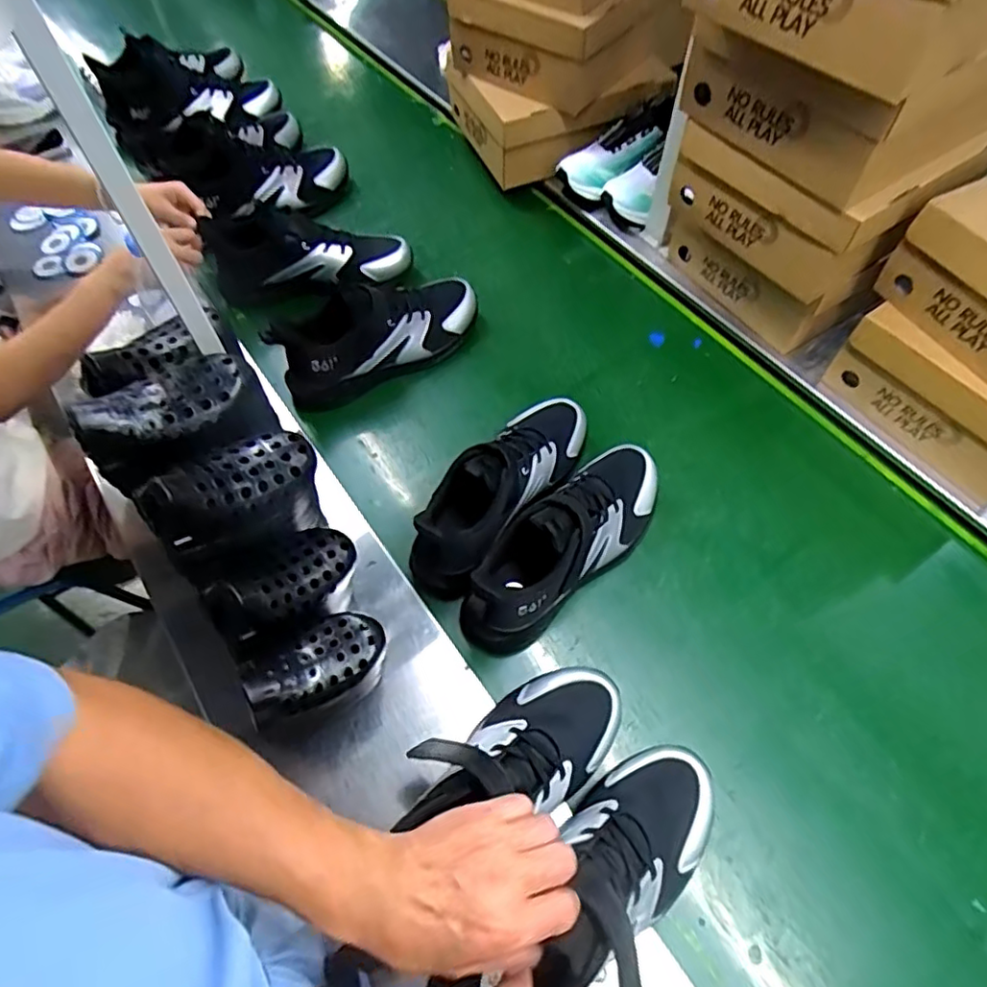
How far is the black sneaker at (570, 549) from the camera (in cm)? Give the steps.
Edges: (465, 637), (655, 462)
Real span parallel to the image plane ~ 27.6 cm
Apparent span = sqrt((655 - 465)**2 + (637 - 462)**2) = 258 px
Focal length ~ 610 px
Depth = focal length * real span / apparent span = 610 * 27.6 / 258 = 65.3 cm
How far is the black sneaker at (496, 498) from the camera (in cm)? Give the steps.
Edges: (573, 400), (413, 580)
Real span parallel to the image plane ~ 27.1 cm
Apparent span = sqrt((573 - 413)**2 + (580 - 400)**2) = 241 px
Depth = focal length * real span / apparent span = 610 * 27.1 / 241 = 68.6 cm
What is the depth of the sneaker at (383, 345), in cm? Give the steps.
Edges: (285, 380), (475, 294)
Real span parallel to the image plane ~ 28.0 cm
Apparent span = sqrt((475 - 285)**2 + (380 - 294)**2) = 209 px
Depth = focal length * real span / apparent span = 610 * 28.0 / 209 = 81.7 cm
